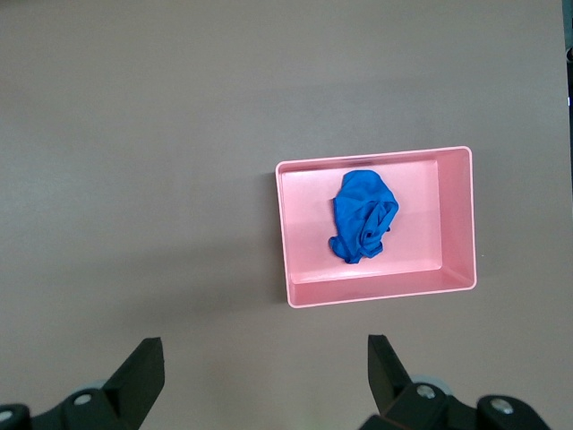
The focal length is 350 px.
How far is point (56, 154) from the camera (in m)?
0.628
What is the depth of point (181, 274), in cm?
65.8
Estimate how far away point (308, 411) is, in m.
0.696
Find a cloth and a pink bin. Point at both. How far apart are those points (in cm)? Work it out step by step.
Cloth: pixel (364, 205), depth: about 61.8 cm
Pink bin: pixel (426, 257), depth: about 67.4 cm
Difference in the image plane: about 16.6 cm
Depth difference = 67.4 - 61.8 = 5.6 cm
Distance = sqrt(difference in the image plane^2 + depth difference^2) = sqrt(16.6^2 + 5.6^2) = 17.5 cm
